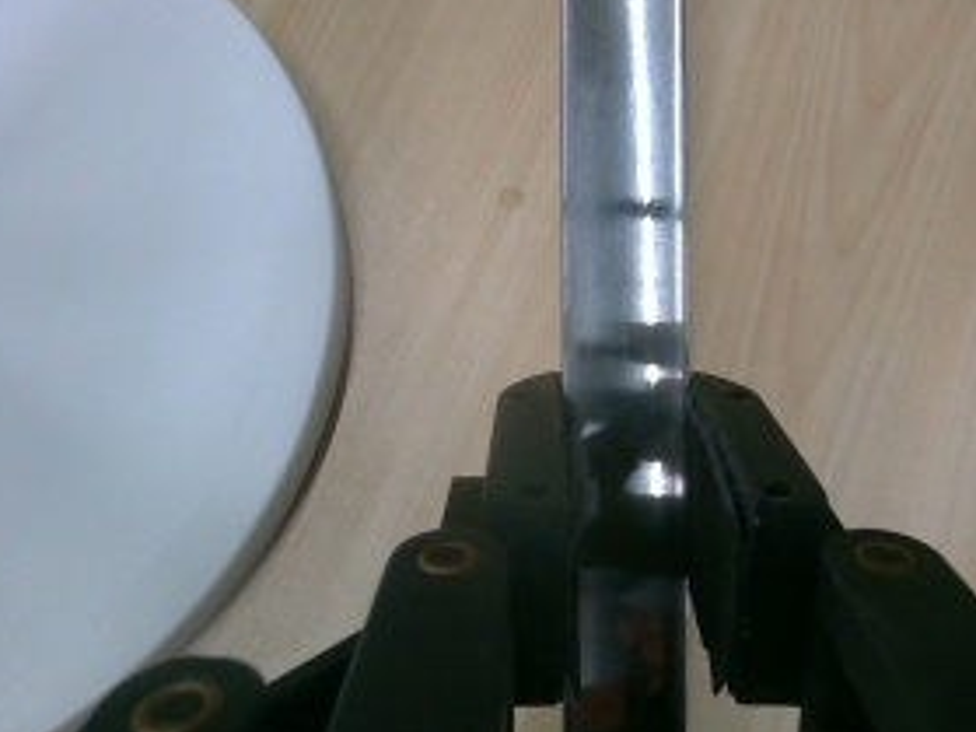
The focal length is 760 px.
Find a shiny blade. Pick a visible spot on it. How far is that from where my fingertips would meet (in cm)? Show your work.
Where the fingertips would meet: at (614, 439), depth ≈ 11.4 cm
Shiny blade: at (634, 621), depth ≈ 9.0 cm
Ahead = object depth - fingertip depth = 9.0 - 11.4 = -2.4 cm
Right of the fingertips ≈ 0.1 cm
Down from the fingertips ≈ 2.0 cm
Straight-line distance = sqrt(ahead^2 + right^2 + down^2) = sqrt((-2.4)^2 + 0.1^2 + 2.0^2) = 3.1 cm
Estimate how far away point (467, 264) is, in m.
0.181
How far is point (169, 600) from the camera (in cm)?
14.8
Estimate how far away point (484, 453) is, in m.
0.170
